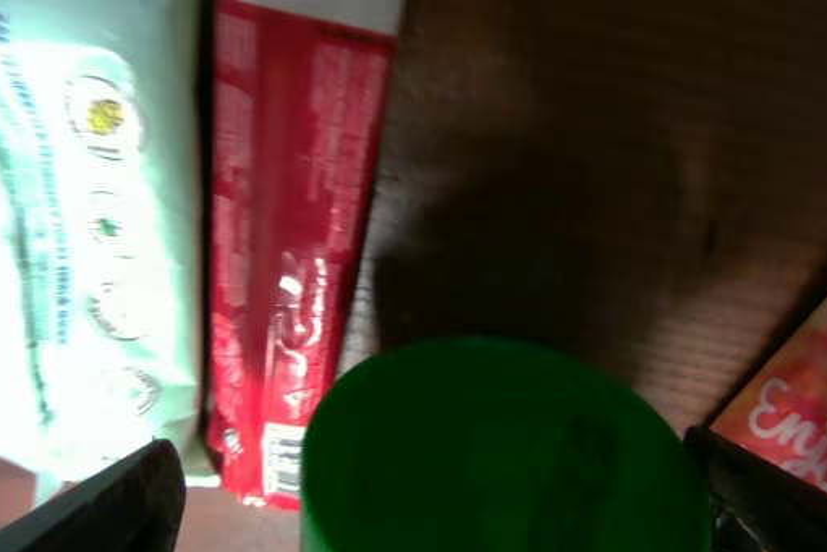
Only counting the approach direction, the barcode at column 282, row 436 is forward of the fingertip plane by 2.4 cm.
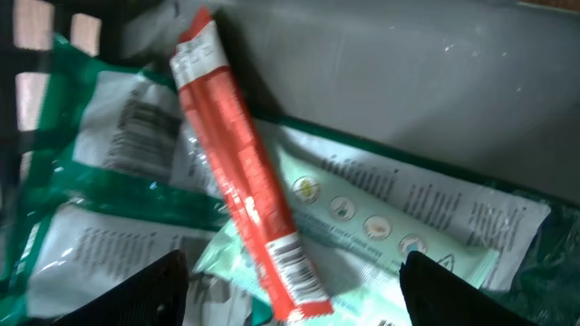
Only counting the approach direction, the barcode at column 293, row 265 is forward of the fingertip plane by 2.6 cm.
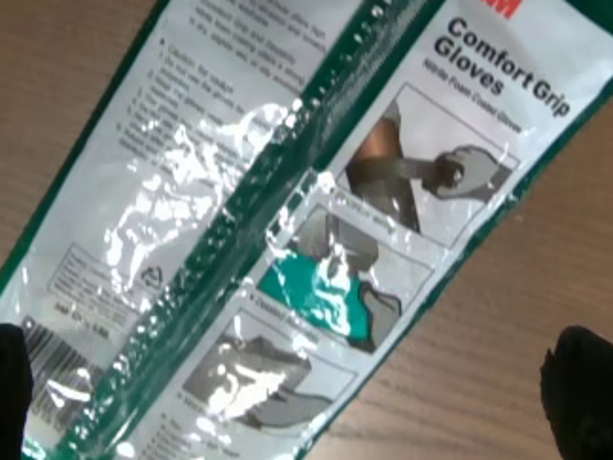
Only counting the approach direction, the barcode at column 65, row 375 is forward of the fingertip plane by 9.3 cm.
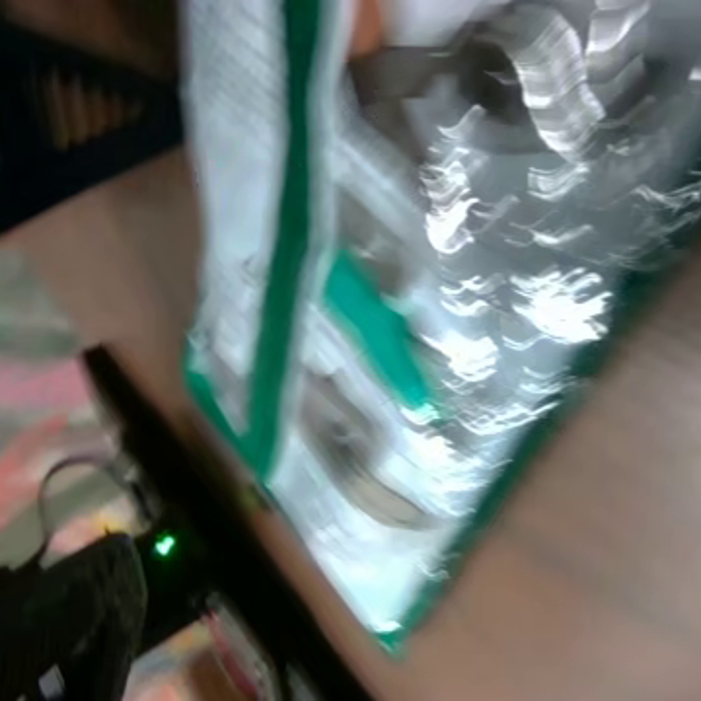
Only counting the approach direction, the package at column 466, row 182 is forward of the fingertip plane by 4.0 cm.
